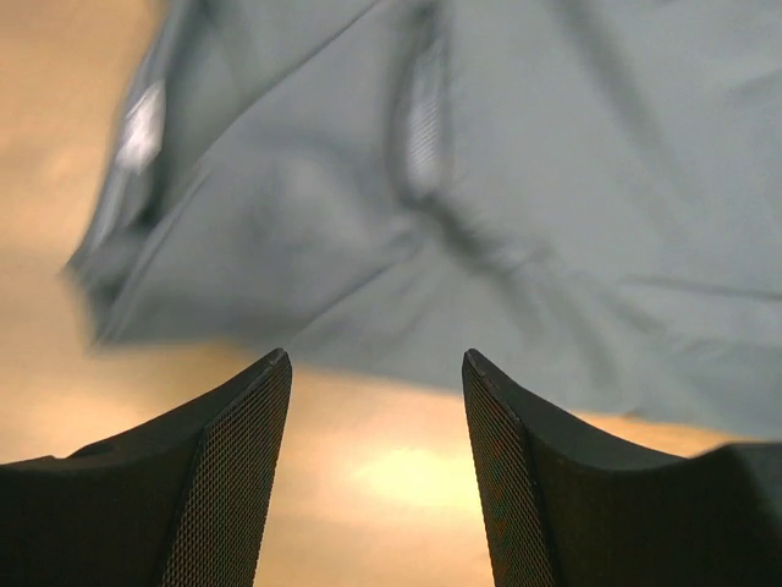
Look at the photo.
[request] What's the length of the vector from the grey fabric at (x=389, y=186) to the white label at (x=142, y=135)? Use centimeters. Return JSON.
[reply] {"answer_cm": 11.4}
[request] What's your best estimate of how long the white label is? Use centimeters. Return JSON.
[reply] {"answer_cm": 3.9}
